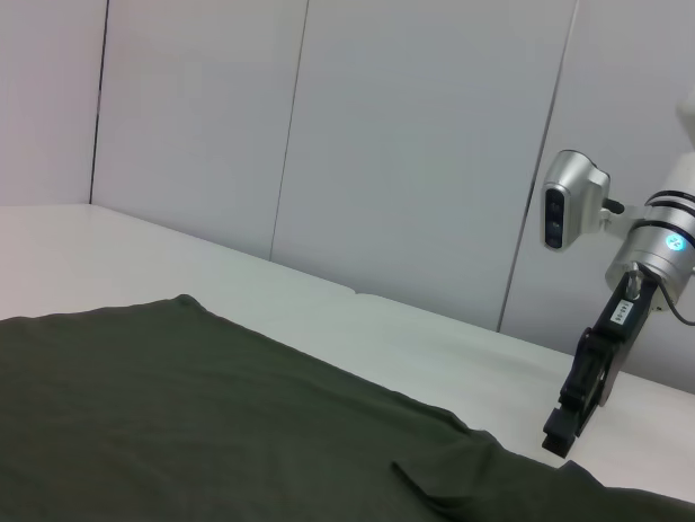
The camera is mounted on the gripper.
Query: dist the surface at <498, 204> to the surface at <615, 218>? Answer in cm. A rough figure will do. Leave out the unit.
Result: 28
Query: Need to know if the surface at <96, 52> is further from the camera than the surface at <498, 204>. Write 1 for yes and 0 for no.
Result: 1
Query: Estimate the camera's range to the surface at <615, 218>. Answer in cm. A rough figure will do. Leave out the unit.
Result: 62
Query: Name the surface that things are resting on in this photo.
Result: A plain white tabletop
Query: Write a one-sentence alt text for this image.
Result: A robot arm with a black gripper reaches down toward dark green fabric spread on a white table.
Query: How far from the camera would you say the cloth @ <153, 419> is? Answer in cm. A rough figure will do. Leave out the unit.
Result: 50
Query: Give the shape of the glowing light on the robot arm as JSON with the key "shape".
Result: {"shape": "round"}
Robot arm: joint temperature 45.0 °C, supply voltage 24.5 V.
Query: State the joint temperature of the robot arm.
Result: 45.0 °C
